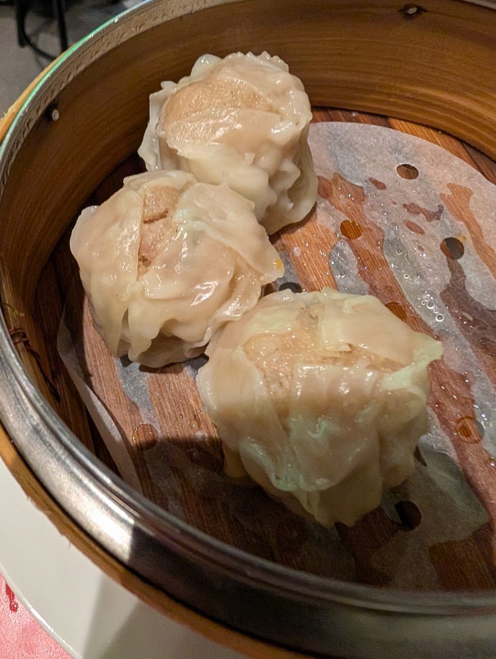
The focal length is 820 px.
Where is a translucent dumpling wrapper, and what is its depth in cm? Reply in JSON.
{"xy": [319, 399], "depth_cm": 15.8}
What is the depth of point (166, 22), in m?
0.191
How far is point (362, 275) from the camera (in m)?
0.203
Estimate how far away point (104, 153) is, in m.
0.202
